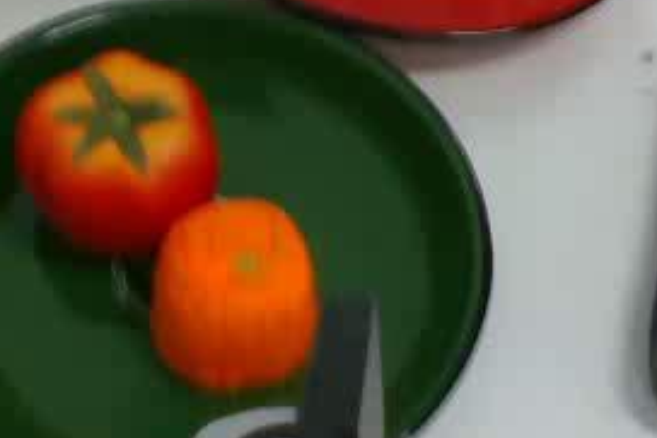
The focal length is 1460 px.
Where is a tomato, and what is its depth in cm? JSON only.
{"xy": [112, 143], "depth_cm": 52.0}
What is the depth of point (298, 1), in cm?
60.0
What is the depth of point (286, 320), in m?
0.513
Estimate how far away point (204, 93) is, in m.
0.601
